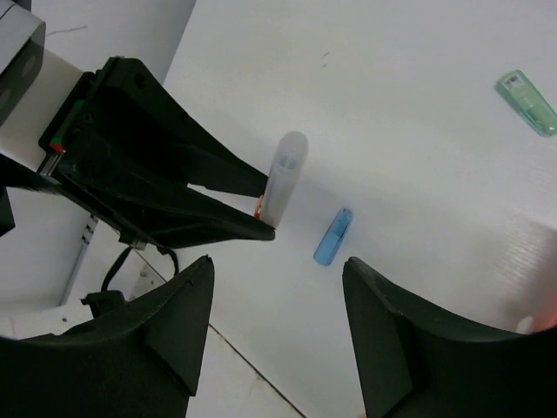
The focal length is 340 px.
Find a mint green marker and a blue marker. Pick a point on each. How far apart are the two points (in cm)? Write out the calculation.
Mint green marker: at (526, 102), depth: about 37.4 cm
Blue marker: at (333, 237), depth: about 47.7 cm
Offset across the image: about 25.3 cm
Depth offset = 47.7 - 37.4 = 10.3 cm
Distance = sqrt(offset across the image^2 + depth offset^2) = sqrt(25.3^2 + 10.3^2) = 27.3 cm
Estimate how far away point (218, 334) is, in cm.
57.8
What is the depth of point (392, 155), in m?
0.456
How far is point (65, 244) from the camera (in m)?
0.819
